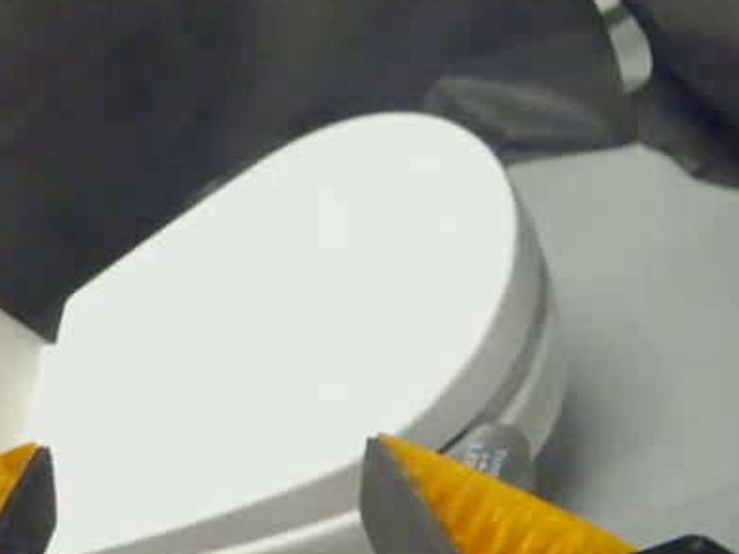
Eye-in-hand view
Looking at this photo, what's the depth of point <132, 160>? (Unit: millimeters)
1013 millimeters.
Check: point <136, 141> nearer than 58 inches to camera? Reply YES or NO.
YES.
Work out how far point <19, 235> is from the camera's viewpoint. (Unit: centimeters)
101 centimeters.
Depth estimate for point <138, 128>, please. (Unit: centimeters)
98 centimeters.
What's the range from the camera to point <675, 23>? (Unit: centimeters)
67 centimeters.
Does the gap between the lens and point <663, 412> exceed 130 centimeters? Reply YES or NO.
NO.
